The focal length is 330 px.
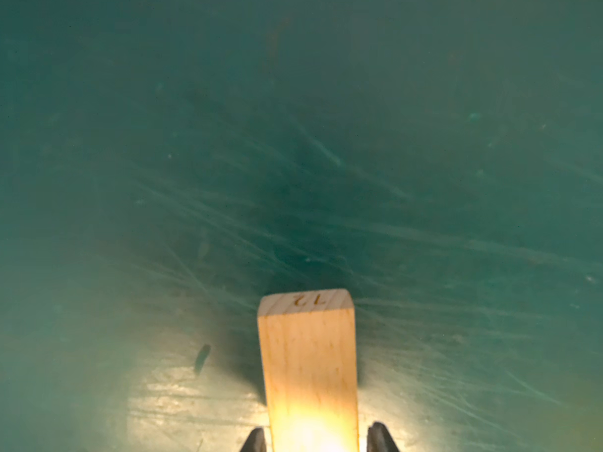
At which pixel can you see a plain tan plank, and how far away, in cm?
[310,374], 8.4 cm

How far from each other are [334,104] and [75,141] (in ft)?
0.227

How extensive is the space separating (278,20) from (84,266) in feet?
0.270

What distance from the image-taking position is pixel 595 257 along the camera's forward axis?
9.8 centimetres

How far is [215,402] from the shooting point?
105 millimetres

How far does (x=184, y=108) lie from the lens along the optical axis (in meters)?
0.091

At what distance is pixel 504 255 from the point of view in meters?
0.098

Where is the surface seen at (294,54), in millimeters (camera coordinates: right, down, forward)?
(-2, -41, 89)

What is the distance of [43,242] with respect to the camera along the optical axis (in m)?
0.096

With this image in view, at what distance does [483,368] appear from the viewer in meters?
0.104

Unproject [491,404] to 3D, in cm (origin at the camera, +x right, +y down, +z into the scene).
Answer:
(6.4, 5.6, 10.6)

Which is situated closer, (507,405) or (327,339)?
(327,339)

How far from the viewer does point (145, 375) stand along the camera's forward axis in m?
0.103

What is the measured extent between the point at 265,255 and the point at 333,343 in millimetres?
31

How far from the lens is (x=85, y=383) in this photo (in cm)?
10.3

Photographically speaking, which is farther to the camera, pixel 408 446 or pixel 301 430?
pixel 408 446

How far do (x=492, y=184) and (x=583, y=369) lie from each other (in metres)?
0.069
